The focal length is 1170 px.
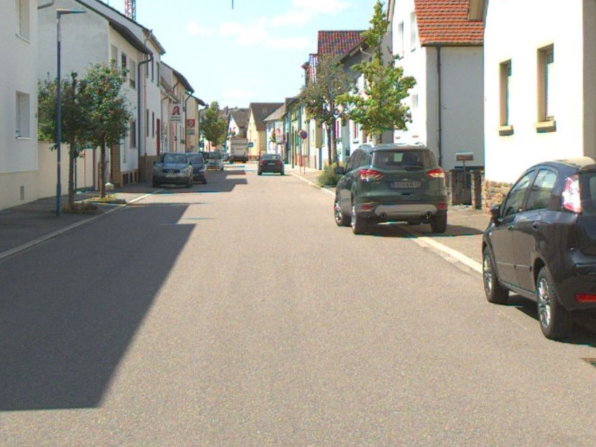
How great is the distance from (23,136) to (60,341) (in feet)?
85.8

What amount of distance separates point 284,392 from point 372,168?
49.4 feet

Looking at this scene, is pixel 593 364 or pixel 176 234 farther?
pixel 176 234

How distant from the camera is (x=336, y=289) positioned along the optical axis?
13.5m

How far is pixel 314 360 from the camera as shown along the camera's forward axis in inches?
350

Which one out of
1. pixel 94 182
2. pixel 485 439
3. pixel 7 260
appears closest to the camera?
pixel 485 439

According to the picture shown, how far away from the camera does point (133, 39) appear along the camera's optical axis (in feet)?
172

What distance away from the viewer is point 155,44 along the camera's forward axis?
65646 mm

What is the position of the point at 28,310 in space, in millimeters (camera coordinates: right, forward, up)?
(-2747, 11948, -841)

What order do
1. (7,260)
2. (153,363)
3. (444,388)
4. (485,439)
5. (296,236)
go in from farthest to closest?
1. (296,236)
2. (7,260)
3. (153,363)
4. (444,388)
5. (485,439)

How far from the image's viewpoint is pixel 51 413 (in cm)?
709

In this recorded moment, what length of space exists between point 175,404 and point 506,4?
1985 cm

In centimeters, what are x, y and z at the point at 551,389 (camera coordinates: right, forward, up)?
(166, 782, -103)

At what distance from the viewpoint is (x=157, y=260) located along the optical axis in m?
17.1

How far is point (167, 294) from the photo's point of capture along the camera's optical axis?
1293cm

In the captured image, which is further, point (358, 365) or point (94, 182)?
point (94, 182)

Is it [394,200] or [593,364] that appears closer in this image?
[593,364]

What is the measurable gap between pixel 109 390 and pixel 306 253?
10439 millimetres

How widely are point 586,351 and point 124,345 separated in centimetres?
371

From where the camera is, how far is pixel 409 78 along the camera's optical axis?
120ft

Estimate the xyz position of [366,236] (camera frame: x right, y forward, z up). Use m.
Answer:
(1.26, 21.80, -0.22)

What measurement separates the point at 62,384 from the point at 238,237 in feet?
44.2

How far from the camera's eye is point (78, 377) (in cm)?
827
